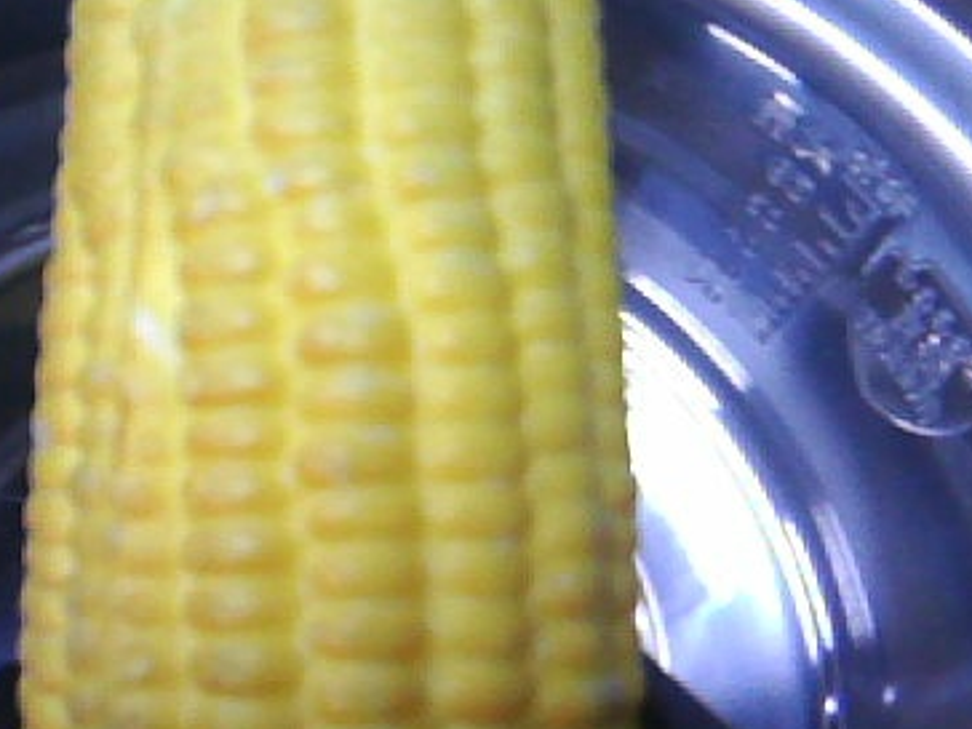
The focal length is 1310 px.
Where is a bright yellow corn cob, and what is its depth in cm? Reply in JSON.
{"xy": [332, 679], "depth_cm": 8.1}
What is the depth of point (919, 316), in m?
0.195
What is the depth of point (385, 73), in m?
0.088
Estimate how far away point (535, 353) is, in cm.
8.8
